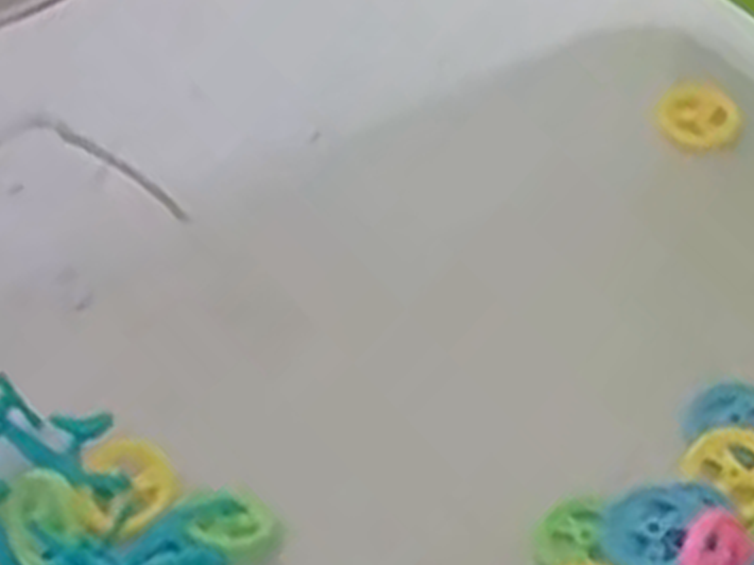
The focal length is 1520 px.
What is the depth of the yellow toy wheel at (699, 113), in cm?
56.5
